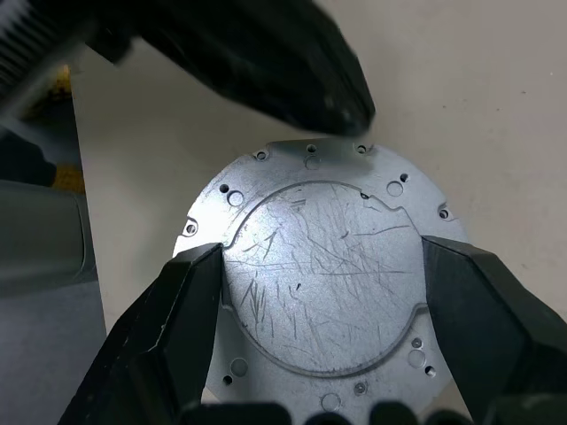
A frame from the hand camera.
<question>how far the spot at <155, 322> from the lid at <319, 275>
Use centimeters. Digits only.</question>
<answer>5</answer>
<question>Depth comparison between the spot at <517, 338> and the spot at <357, 102>: which is farther?</question>
<answer>spot at <357, 102></answer>
<question>Quick check: how far is the spot at <391, 352> from the spot at <204, 253> (centimeters)? Digits only.</question>
<answer>6</answer>
